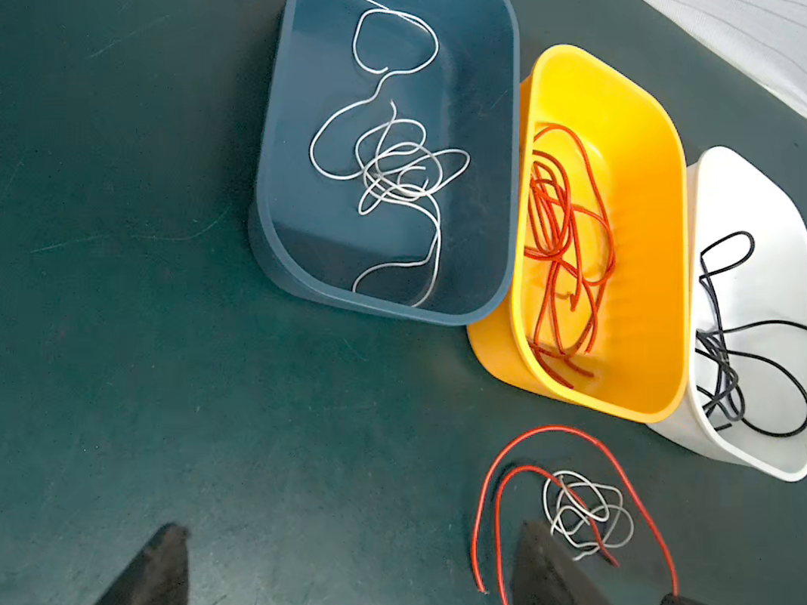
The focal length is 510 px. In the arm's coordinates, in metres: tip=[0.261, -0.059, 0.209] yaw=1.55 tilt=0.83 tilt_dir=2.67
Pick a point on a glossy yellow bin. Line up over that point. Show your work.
Glossy yellow bin: pixel (580, 93)
Going straight down, the gripper lands at: (189, 463)
Gap right in the picture: about 0.278 m
Gap up in the picture: about 0.255 m
Picture right, in the arm's axes = (cos(yaw), sin(yaw)) = (cos(1.55), sin(1.55)) = (0.021, 1.000)
Picture up, in the arm's axes = (-sin(yaw), cos(yaw)) = (-1.000, 0.021)
Move = gap right * picture right + gap up * picture up = 0.278 * (0.021, 1.000) + 0.255 * (-1.000, 0.021) = (-0.249, 0.283) m
Goal = tip + move = (0.261, -0.059) + (-0.249, 0.283) = (0.012, 0.224) m
Distance to move = sqrt((-0.249)^2 + 0.283^2) = 0.377 m
Lined up before moving (within 0.02 m)? 0.377 >= 0.02, so no
